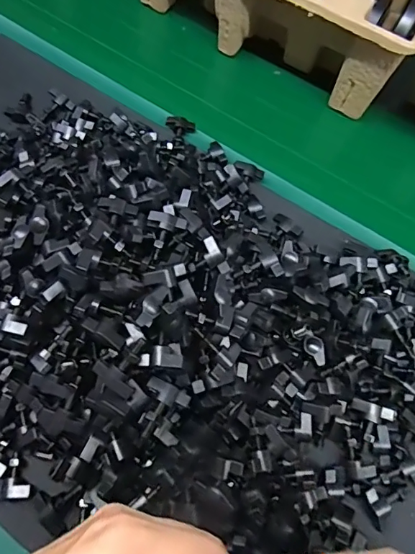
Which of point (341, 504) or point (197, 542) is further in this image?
point (341, 504)

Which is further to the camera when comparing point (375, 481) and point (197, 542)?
point (375, 481)

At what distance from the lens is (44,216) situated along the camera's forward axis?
292mm

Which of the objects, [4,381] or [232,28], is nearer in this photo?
[4,381]

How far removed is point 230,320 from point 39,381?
0.401 ft

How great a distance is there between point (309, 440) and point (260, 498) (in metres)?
0.056

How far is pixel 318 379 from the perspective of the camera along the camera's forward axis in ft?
1.083

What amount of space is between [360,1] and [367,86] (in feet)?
0.234

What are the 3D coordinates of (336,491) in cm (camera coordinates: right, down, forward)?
(7.8, 13.0, 31.8)

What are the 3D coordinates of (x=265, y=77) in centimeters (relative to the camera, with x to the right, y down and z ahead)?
(5.9, -20.7, 46.3)

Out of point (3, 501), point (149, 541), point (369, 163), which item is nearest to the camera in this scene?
point (149, 541)

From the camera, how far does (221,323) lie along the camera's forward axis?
0.966 ft

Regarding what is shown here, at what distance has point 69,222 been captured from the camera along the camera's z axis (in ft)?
0.976

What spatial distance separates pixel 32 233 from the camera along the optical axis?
0.292 meters

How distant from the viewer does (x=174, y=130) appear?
15.64 inches

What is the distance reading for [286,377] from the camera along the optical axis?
1.057 ft

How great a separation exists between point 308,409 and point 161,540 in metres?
0.143

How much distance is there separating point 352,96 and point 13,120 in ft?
1.000

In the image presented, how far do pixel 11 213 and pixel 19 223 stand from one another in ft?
0.050

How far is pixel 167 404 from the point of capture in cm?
27.7

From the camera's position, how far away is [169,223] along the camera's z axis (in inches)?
11.83

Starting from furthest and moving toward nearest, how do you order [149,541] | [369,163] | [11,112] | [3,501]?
[369,163] → [11,112] → [3,501] → [149,541]

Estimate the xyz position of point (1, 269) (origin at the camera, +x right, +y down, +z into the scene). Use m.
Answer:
(-0.135, -0.006, 0.299)
